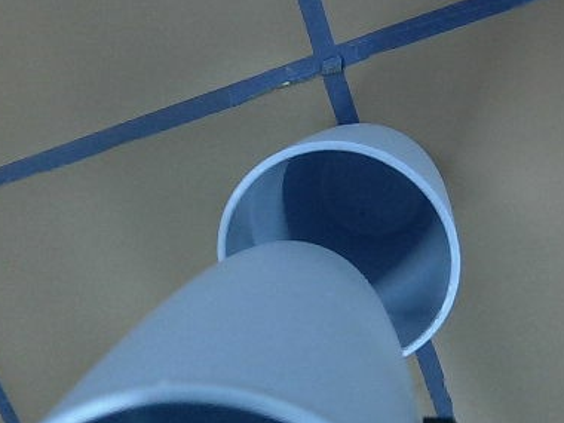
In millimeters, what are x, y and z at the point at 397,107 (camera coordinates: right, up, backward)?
(51, 47, -307)

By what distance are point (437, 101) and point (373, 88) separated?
0.029m

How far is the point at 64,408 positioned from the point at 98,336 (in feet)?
0.879

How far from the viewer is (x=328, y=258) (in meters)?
0.197

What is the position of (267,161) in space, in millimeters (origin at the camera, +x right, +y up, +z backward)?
(-4, 16, -226)

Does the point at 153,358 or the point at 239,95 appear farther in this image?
the point at 239,95

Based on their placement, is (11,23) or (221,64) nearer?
(221,64)

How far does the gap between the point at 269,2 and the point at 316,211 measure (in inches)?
3.75

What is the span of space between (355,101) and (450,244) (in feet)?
0.356

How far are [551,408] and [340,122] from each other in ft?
0.570

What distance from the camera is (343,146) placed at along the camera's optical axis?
22.9cm

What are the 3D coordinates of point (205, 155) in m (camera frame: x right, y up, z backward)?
(-0.036, 0.027, -0.337)

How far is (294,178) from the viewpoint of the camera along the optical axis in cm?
29.7

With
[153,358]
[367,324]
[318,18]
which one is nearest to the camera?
[153,358]

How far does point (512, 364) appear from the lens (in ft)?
1.068

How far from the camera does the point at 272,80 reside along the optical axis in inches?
12.55

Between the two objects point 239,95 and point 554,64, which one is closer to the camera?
point 554,64

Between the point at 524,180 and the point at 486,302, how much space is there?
0.203 feet

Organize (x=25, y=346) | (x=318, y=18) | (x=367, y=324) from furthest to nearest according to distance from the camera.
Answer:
(x=25, y=346), (x=318, y=18), (x=367, y=324)

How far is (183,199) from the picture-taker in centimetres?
34.6

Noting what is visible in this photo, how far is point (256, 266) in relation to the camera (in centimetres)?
17.6

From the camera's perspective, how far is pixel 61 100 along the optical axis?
348 millimetres

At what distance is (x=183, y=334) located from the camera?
0.136 meters
